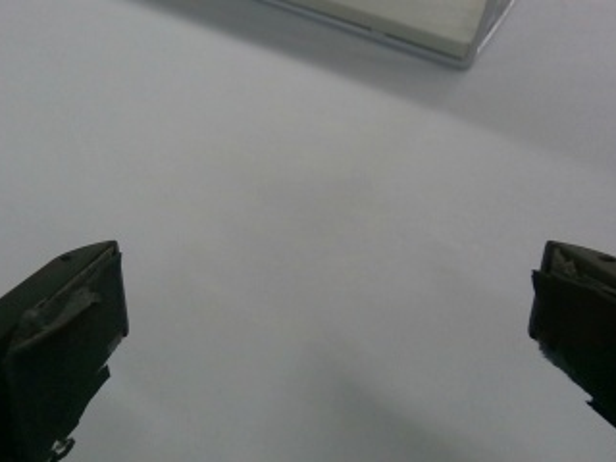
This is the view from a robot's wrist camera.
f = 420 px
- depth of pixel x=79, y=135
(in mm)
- 213 mm.
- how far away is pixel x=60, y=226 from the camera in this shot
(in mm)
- 180 mm.
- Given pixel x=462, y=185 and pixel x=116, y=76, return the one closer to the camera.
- Pixel x=462, y=185.
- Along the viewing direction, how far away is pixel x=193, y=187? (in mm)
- 194 mm.
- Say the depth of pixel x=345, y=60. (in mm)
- 254 mm.
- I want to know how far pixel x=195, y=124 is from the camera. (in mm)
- 219 mm.
